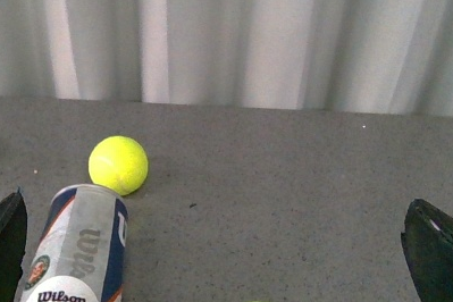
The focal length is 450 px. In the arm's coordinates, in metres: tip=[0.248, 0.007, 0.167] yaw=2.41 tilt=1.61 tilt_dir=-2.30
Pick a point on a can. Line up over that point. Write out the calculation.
Can: at (70, 290)
Where the gripper would land: below the picture
Offset right in the picture ~ -0.085 m
Offset up in the picture ~ 0.144 m
Picture right, in the arm's axes = (cos(yaw), sin(yaw)) = (cos(2.41), sin(2.41)) = (-0.744, 0.668)
Picture up, in the arm's axes = (-sin(yaw), cos(yaw)) = (-0.668, -0.744)
Move = offset right * picture right + offset up * picture up = -0.085 * (-0.744, 0.668) + 0.144 * (-0.668, -0.744) = (-0.033, -0.164) m
Target = tip + move = (0.248, 0.007) + (-0.033, -0.164) = (0.215, -0.157) m
Distance to move = sqrt((-0.033)**2 + (-0.164)**2) = 0.167 m
Lined up before moving (within 0.02 m)? 0.167 >= 0.02, so no
